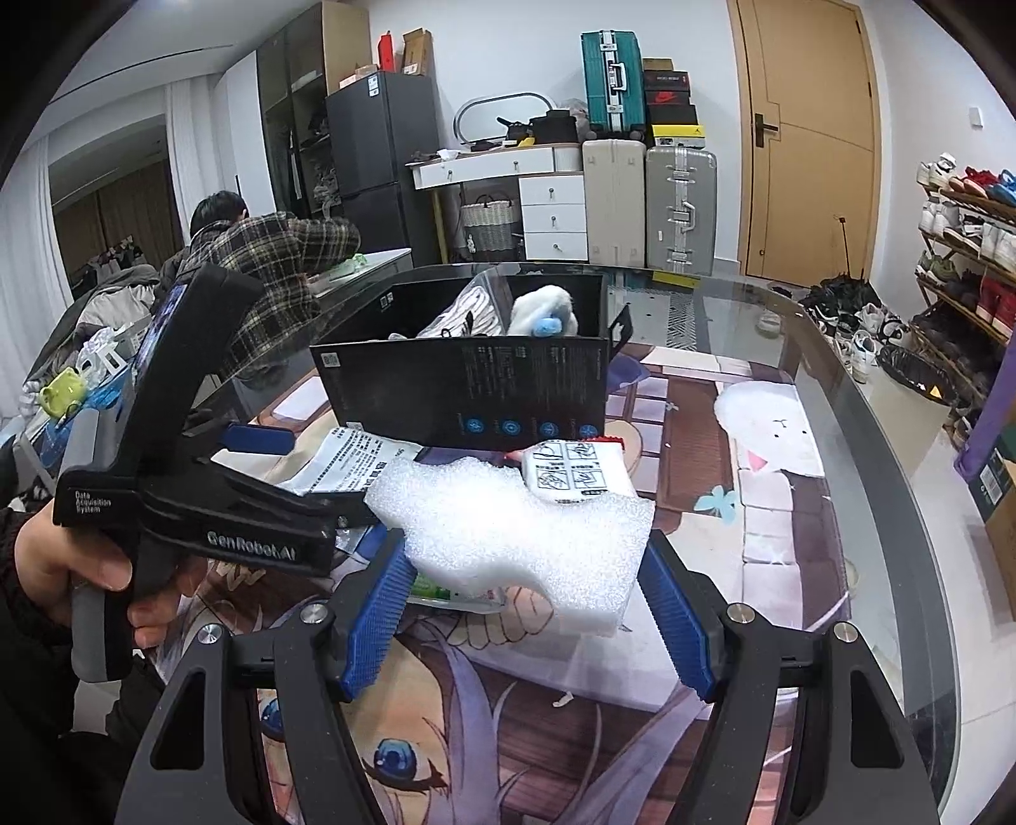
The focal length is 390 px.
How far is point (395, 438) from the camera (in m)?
0.242
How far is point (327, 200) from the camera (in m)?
2.077
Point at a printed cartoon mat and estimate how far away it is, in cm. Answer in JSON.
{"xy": [762, 508], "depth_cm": 17.8}
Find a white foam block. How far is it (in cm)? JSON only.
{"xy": [515, 540], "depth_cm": 10.3}
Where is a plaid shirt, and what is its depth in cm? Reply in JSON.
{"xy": [274, 254], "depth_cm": 66.9}
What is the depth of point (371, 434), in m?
0.244
